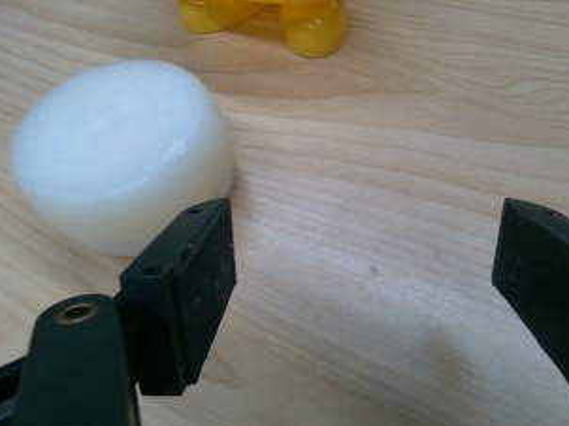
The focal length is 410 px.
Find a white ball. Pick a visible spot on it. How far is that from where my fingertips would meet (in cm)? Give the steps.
Where the fingertips would meet: at (363, 234), depth ~ 11.2 cm
White ball: at (121, 149), depth ~ 11.8 cm
Ahead = object depth - fingertip depth = 11.8 - 11.2 = 0.6 cm
Right of the fingertips ~ -6.9 cm
Down from the fingertips ~ -2.4 cm
Distance = sqrt(ahead**2 + right**2 + down**2) = sqrt(0.6**2 + (-6.9)**2 + (-2.4)**2) = 7.3 cm
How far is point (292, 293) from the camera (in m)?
0.13
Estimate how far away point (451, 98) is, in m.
0.17
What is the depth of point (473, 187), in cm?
15.1
